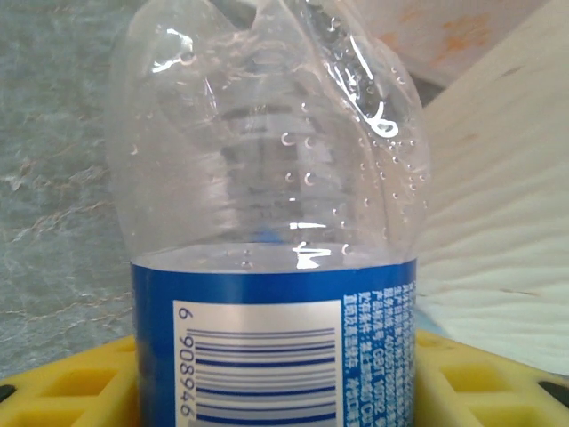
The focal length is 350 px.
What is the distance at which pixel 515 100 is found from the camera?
0.167 meters

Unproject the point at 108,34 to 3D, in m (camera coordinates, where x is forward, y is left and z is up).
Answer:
(0.262, 0.130, 0.136)

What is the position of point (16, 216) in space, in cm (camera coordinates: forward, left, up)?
(20.6, 15.7, -0.1)

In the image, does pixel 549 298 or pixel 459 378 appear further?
pixel 549 298

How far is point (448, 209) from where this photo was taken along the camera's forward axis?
0.665ft

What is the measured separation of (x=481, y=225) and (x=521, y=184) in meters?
0.031

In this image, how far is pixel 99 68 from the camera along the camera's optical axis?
252 mm

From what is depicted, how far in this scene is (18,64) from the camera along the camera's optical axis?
0.231 meters

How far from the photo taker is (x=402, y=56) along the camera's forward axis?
39.7cm

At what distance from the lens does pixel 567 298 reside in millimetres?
158

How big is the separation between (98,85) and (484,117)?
25.1cm

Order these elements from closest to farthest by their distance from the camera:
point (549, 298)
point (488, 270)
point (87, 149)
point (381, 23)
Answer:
point (549, 298), point (488, 270), point (87, 149), point (381, 23)

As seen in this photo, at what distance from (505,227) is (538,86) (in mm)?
66

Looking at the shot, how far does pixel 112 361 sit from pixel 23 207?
184 millimetres

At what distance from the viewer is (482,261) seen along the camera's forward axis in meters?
0.189

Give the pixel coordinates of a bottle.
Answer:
(276,222)

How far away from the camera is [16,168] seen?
0.699 feet

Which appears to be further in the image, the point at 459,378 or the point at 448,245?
the point at 448,245
